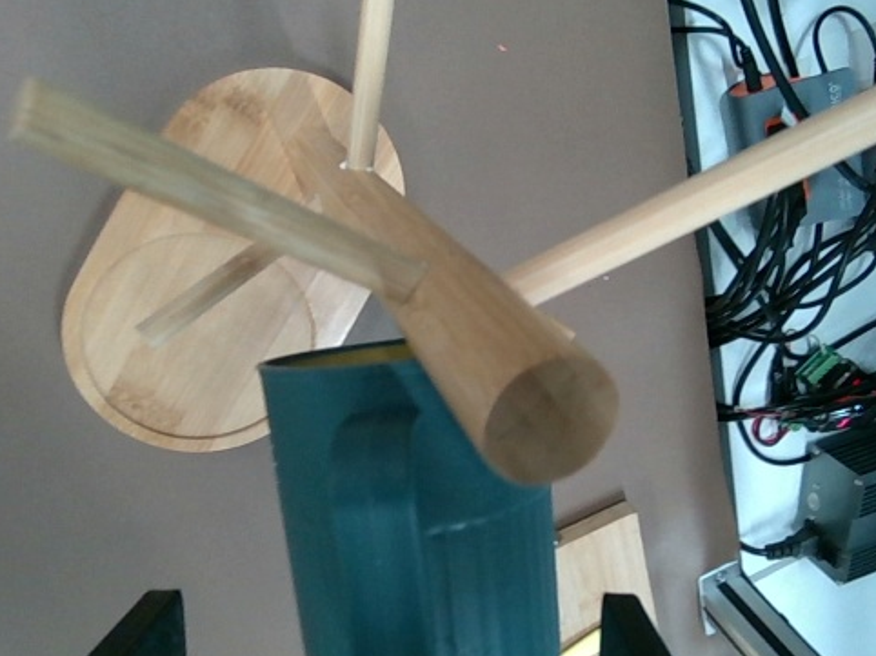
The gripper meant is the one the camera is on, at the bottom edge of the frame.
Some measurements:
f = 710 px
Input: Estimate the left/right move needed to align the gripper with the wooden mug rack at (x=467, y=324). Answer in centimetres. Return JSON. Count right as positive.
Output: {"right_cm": 1.6}
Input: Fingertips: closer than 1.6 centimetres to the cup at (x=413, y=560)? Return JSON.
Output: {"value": false}
